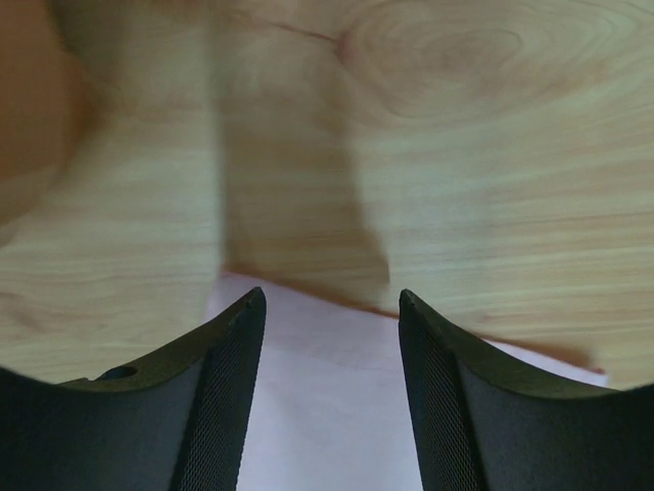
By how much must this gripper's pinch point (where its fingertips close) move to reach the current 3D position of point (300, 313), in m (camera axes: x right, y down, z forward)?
(-0.012, 0.006, 0.013)

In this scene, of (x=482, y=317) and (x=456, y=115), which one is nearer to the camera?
(x=456, y=115)

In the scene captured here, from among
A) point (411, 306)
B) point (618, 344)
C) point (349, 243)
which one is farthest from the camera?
point (618, 344)

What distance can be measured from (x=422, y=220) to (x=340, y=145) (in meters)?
0.042

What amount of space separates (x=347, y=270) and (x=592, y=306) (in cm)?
10.7

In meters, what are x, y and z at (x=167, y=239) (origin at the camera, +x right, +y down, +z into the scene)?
(-0.062, -0.003, 0.149)

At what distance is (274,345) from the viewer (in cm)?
16.6

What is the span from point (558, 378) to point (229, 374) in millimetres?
74

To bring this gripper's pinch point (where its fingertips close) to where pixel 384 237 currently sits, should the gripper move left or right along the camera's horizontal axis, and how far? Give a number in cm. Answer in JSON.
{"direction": "right", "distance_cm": 2.1}

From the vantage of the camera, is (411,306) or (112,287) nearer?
(411,306)

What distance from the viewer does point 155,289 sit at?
155 millimetres

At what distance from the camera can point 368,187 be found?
146 mm

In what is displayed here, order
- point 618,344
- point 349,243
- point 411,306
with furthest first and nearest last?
point 618,344, point 349,243, point 411,306

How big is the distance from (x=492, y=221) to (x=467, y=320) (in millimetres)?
43

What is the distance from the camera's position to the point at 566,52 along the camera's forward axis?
13.5 cm

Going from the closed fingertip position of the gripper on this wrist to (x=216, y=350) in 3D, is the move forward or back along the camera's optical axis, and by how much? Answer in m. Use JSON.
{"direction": "back", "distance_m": 0.059}

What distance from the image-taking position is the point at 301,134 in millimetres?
139

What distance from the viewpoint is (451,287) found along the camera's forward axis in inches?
6.37

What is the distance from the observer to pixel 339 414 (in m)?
0.179

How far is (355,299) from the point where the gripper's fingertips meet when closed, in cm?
1.5

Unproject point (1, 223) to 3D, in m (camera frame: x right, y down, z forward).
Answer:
(-0.121, -0.009, 0.143)

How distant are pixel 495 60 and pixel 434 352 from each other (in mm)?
101

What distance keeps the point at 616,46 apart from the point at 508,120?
42 mm

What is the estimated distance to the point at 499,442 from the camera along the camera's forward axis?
0.197 ft

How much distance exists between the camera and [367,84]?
13.5cm

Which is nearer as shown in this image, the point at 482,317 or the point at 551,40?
the point at 551,40

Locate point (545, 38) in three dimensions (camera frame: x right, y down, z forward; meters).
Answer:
(0.071, -0.071, 0.133)
